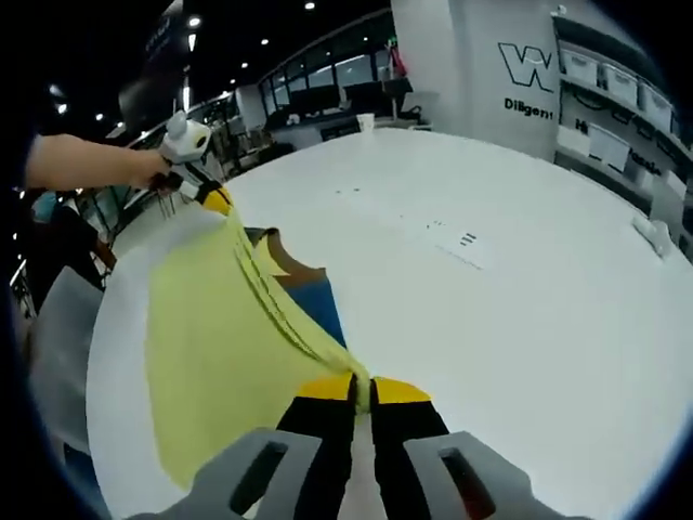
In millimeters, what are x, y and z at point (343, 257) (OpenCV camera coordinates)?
(-16, -15, 238)

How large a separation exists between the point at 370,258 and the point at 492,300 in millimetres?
124

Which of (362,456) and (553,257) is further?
(553,257)

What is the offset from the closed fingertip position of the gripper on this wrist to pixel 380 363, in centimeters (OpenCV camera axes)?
(0.4, 0.8, 2.1)

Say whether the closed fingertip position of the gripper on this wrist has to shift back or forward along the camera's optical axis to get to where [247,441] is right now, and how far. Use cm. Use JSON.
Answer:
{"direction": "back", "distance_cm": 7.7}

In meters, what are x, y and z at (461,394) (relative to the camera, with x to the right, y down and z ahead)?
(0.066, 0.079, 0.122)

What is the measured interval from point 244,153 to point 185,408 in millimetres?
4734

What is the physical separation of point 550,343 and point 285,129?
283.3 centimetres

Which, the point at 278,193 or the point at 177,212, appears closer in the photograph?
the point at 278,193

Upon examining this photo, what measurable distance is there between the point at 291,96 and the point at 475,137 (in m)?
2.115

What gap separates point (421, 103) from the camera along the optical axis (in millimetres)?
1692

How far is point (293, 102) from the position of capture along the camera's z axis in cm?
207.9

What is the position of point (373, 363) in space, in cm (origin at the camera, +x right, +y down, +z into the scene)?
(1.0, 6.4, 15.0)

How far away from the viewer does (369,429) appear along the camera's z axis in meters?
0.115

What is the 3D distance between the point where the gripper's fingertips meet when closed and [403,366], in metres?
0.027

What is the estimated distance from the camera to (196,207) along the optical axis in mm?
493

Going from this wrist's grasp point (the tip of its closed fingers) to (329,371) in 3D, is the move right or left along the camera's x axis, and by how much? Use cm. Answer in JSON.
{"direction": "left", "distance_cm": 3.1}

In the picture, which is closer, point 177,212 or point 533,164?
point 533,164

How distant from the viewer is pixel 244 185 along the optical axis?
1.693 ft

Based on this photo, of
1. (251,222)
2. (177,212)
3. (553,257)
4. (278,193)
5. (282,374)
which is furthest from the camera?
(177,212)

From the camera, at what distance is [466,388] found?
12.4 cm

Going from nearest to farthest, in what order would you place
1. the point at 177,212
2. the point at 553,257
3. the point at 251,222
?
the point at 553,257 < the point at 251,222 < the point at 177,212

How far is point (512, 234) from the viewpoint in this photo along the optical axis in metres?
0.231

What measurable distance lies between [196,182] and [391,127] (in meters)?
2.222

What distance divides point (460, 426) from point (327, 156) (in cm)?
64.7

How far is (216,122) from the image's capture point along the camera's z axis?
9.597ft

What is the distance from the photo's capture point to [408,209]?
0.293 metres
